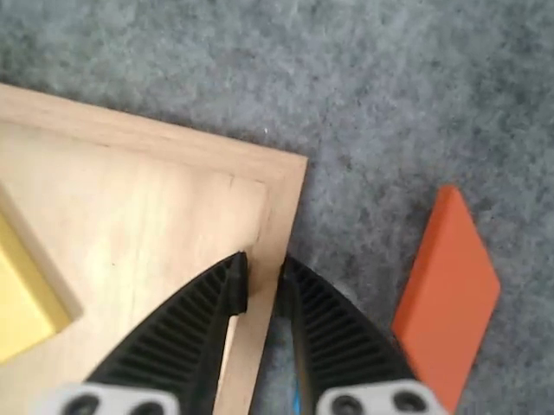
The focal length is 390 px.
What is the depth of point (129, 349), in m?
0.082
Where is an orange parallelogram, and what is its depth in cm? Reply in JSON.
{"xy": [445, 294], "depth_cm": 11.6}
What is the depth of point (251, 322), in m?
0.119
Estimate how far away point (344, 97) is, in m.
0.118
